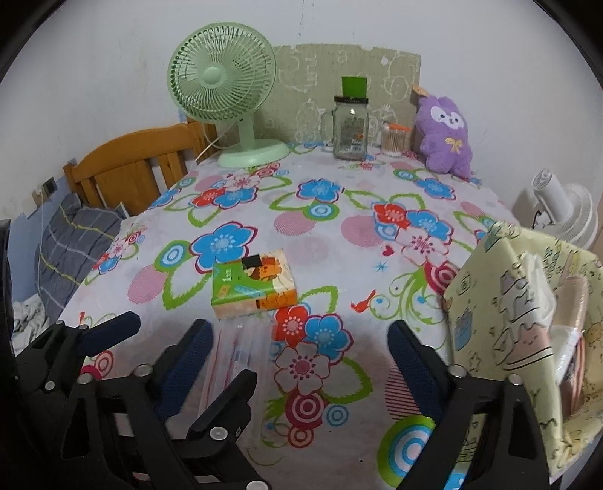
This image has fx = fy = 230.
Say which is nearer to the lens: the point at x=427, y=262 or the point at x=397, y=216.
point at x=427, y=262
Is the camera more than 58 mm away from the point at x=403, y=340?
Yep
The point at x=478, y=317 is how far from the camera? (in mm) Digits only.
117
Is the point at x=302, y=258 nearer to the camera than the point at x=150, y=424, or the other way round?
point at x=150, y=424
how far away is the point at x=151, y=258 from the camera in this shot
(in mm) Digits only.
258
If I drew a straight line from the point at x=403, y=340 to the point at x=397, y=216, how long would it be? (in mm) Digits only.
235
